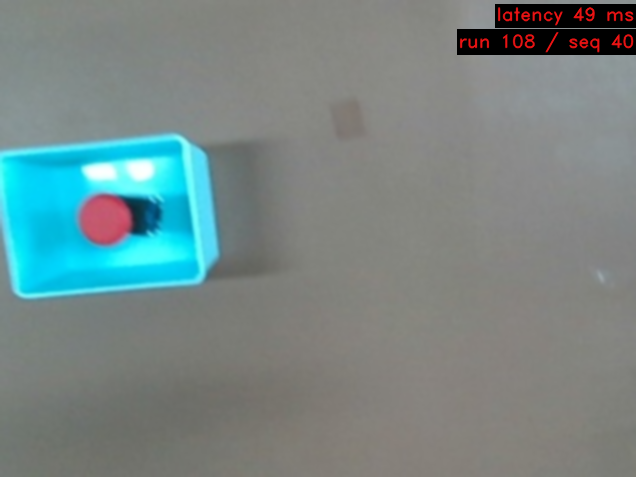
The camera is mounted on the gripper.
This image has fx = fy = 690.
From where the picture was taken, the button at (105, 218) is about fifty-one centimetres away.
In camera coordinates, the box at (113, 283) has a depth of fifty-three centimetres.
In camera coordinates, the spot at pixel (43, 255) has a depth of fifty-six centimetres.
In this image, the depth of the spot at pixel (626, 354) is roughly fifty-five centimetres.
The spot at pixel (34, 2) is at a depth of fifty-eight centimetres.
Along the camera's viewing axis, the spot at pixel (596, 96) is fifty-three centimetres out.
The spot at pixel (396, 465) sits fifty-nine centimetres from the camera.
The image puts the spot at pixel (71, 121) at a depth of fifty-nine centimetres.
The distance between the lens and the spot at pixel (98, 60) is fifty-eight centimetres.
